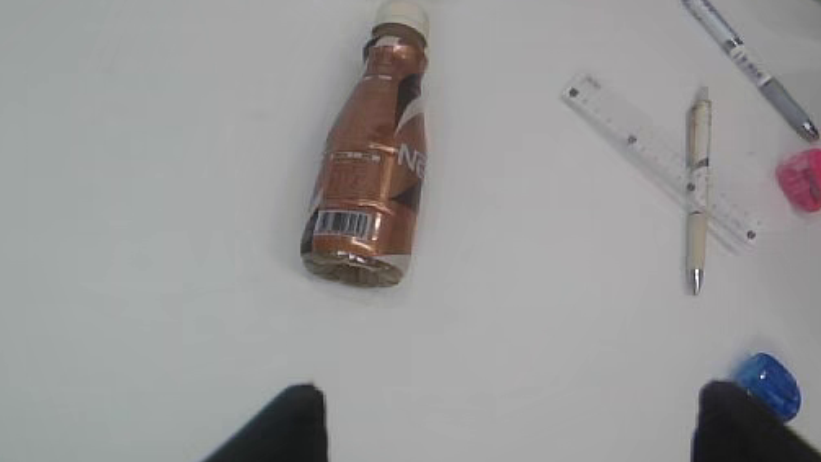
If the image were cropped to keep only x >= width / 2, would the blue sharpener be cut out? no
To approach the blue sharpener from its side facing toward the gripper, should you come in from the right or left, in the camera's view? left
